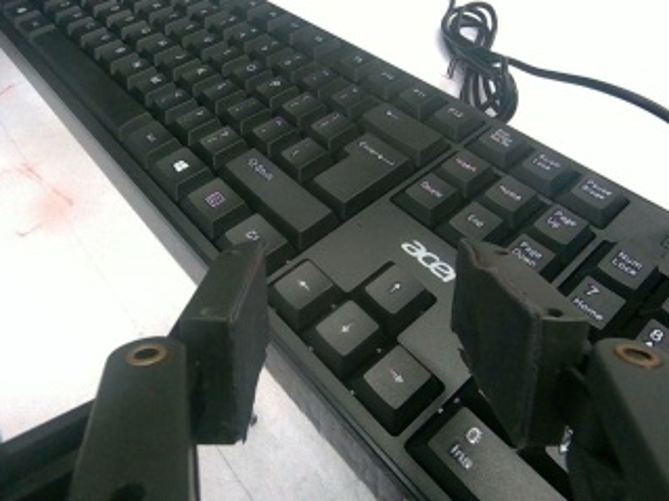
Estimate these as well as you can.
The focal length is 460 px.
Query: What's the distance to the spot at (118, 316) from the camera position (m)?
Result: 0.150 m
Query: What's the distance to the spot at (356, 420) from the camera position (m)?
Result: 0.115 m
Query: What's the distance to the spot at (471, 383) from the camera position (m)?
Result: 0.121 m
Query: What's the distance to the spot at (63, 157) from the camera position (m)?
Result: 0.203 m
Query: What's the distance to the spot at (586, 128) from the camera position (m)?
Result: 0.217 m
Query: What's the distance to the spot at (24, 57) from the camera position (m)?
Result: 0.259 m
